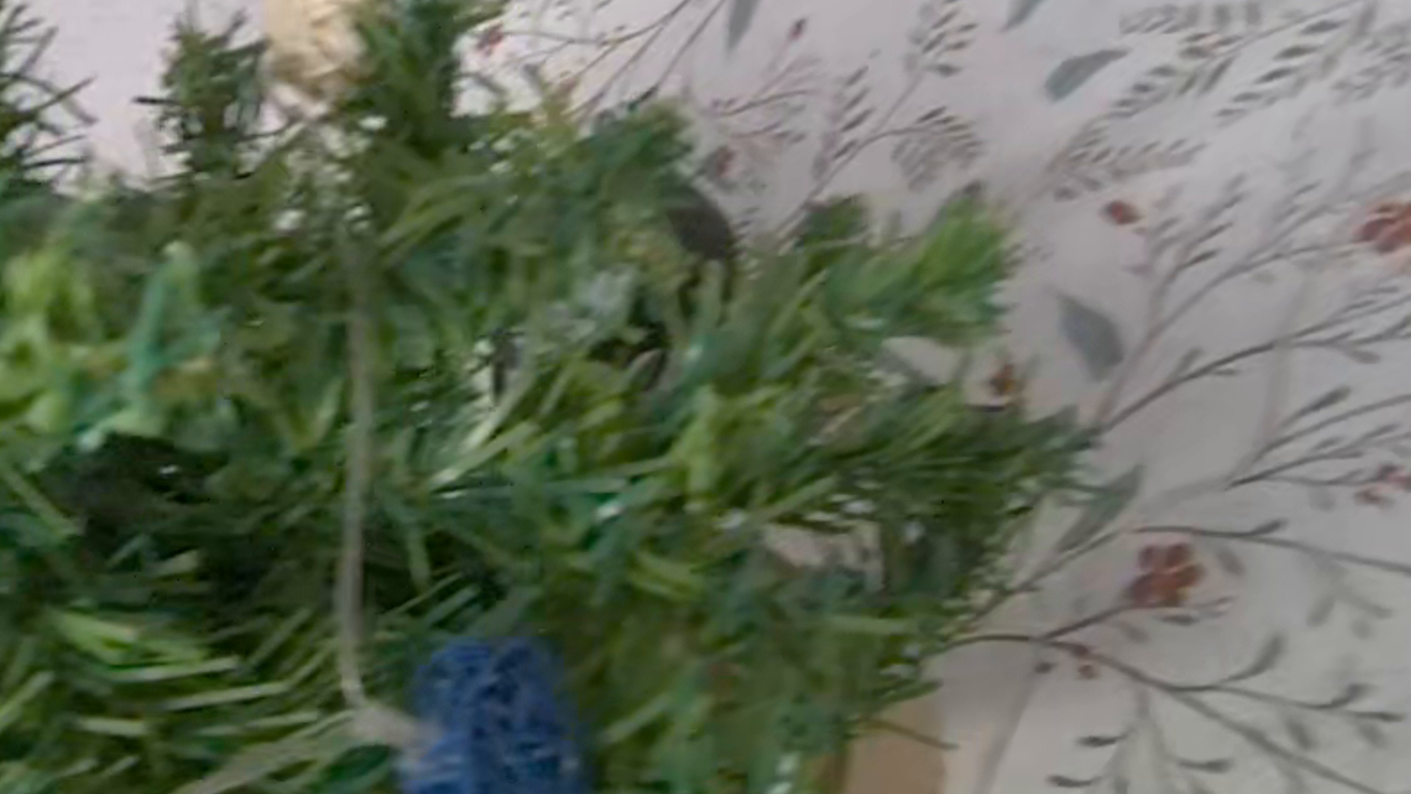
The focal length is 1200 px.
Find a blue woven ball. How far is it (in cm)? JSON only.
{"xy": [487, 764], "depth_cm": 17.1}
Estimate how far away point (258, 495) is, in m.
0.195
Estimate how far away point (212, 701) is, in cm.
17.4
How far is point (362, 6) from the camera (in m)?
0.233
